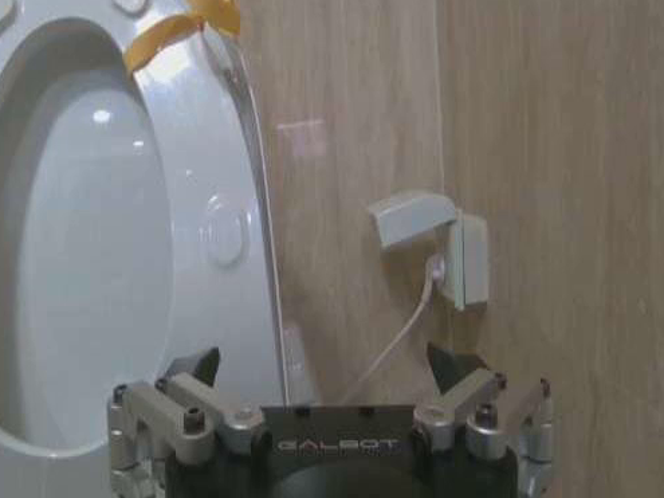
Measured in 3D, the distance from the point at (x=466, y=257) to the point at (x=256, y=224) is 36 cm.
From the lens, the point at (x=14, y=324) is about 37 cm away.
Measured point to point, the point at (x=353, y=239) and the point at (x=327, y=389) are 18 cm apart.
